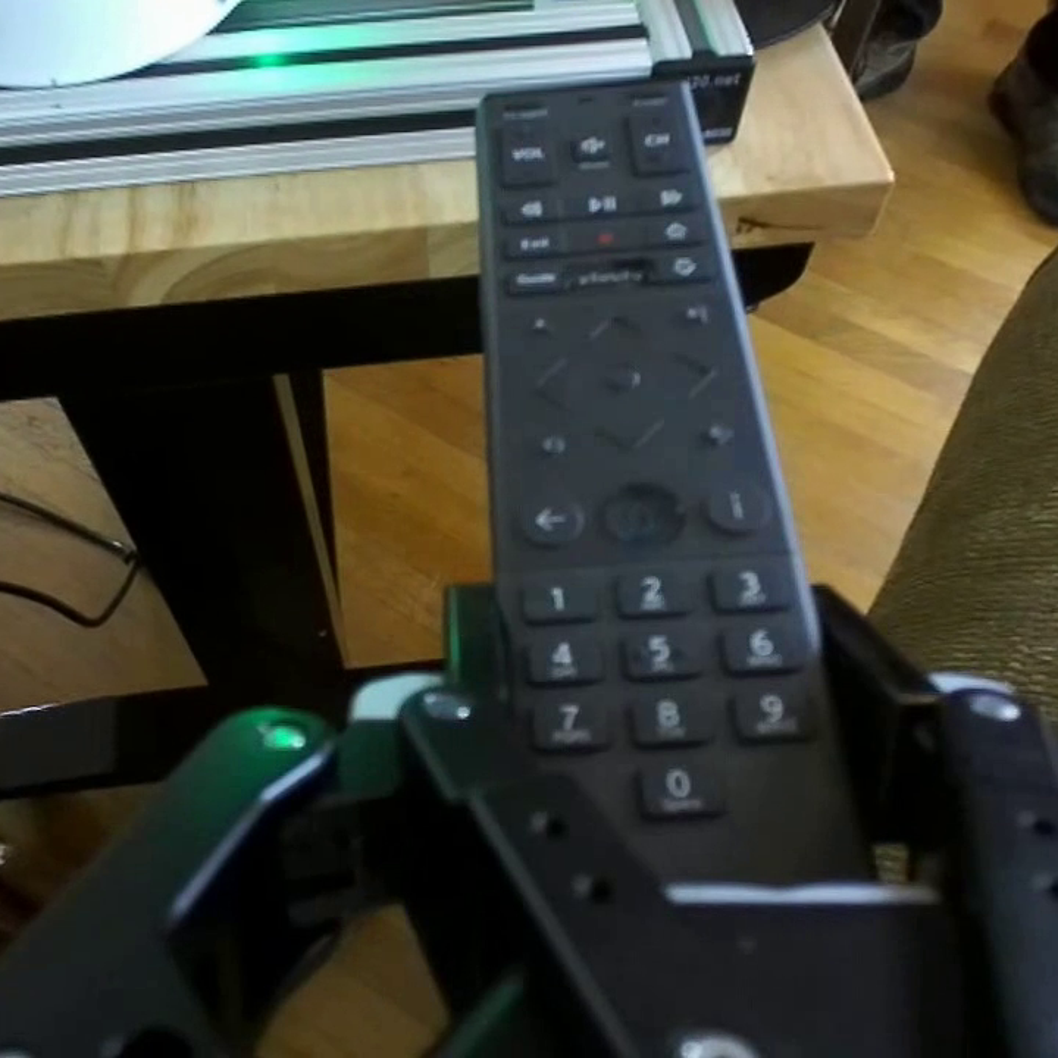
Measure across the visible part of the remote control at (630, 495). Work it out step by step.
Actual span ≈ 4.5 cm
Opposite edges: (492, 525), (777, 465)
Span in the image = √((777 − 492)² + (525 − 465)²) = 291 px
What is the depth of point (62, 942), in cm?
8.8
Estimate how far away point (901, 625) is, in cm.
40.0
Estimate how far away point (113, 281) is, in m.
0.417
